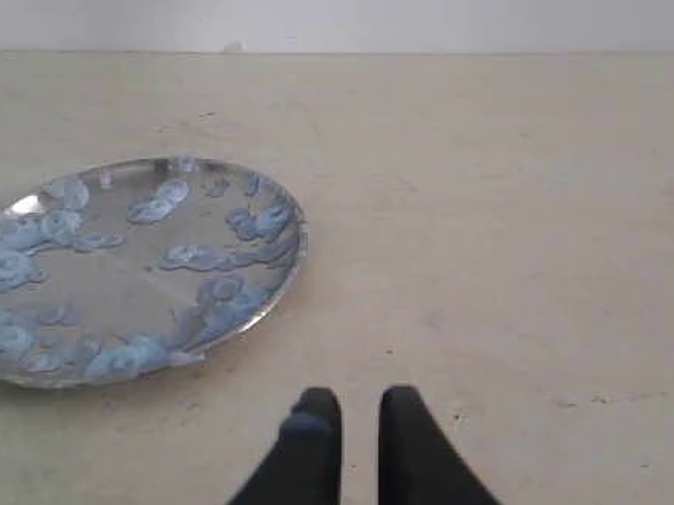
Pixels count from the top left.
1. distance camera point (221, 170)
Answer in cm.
about 51.3 centimetres
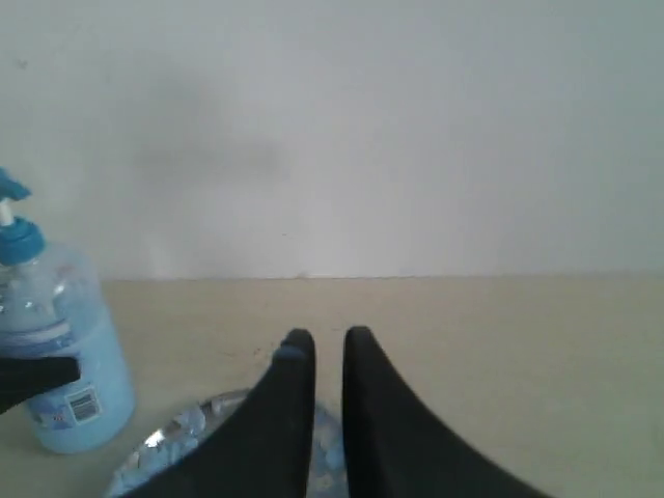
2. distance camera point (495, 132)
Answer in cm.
about 54.8 centimetres
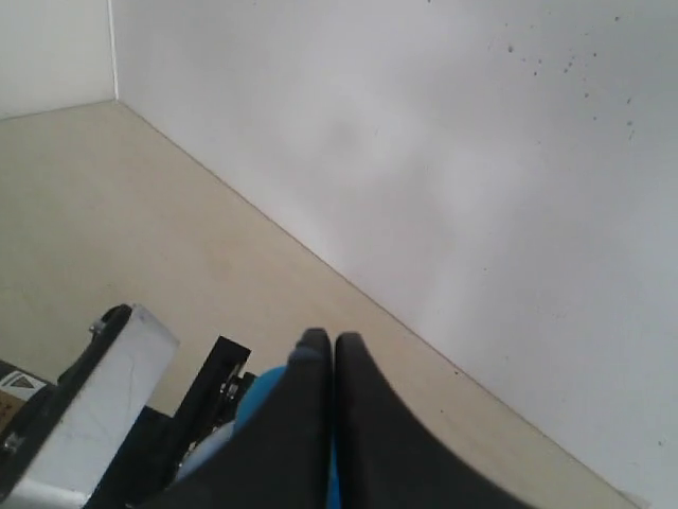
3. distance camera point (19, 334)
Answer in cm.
about 42.8 centimetres
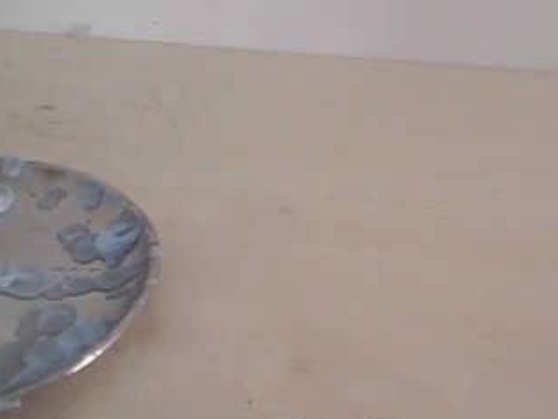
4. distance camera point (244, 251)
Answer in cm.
about 47.5 centimetres
